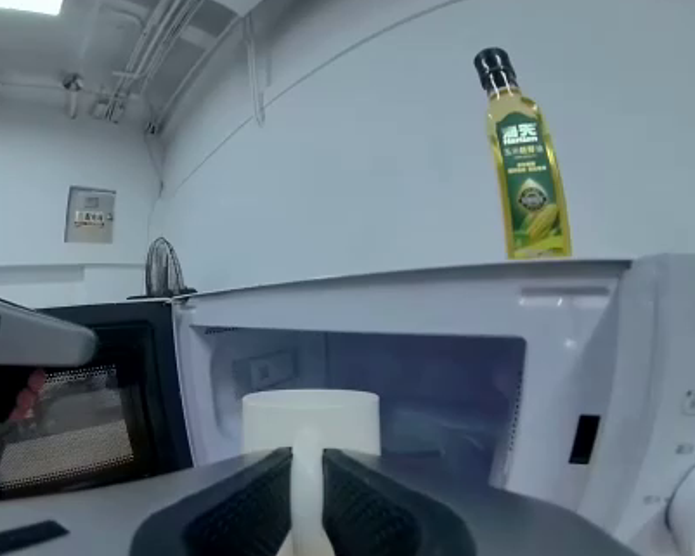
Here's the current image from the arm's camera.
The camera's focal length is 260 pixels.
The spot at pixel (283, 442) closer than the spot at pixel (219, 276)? yes
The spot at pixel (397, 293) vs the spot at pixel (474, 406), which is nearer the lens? the spot at pixel (397, 293)
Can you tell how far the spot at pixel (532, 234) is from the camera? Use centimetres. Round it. 17 cm
